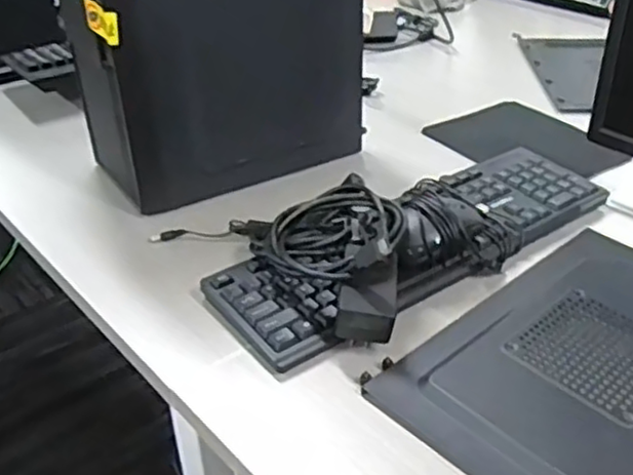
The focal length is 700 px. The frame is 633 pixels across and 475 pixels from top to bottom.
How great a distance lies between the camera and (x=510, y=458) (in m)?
0.488

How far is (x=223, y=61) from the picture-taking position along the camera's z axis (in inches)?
30.06

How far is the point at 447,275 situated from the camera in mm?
664

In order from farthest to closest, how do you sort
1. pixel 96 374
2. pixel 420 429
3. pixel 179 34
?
1. pixel 96 374
2. pixel 179 34
3. pixel 420 429

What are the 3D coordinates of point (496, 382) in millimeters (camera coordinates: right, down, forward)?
(141, 114, 543)

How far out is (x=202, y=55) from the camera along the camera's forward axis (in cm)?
74.7

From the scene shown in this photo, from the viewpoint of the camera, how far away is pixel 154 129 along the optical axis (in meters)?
0.757

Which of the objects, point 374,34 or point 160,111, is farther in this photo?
point 374,34

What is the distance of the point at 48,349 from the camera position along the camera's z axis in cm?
169.2

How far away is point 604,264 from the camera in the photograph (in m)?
0.655

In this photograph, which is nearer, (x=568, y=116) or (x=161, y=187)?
(x=161, y=187)

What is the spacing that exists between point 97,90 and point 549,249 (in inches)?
20.29

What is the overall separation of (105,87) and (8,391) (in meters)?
1.065

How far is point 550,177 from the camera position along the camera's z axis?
2.584 feet

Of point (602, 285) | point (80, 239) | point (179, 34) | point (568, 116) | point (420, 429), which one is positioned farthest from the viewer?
point (568, 116)

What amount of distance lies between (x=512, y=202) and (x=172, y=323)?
0.377 meters

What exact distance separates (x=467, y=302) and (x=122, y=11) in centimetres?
42.5

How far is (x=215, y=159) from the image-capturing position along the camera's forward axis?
0.812 metres

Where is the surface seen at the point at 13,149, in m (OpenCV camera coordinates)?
(-0.436, -0.127, 1.049)

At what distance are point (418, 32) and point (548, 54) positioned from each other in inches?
9.67

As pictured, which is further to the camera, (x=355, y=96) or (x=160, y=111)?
(x=355, y=96)

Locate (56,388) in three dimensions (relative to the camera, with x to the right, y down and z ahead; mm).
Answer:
(-571, 334, 1591)

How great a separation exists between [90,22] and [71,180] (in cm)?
39.8
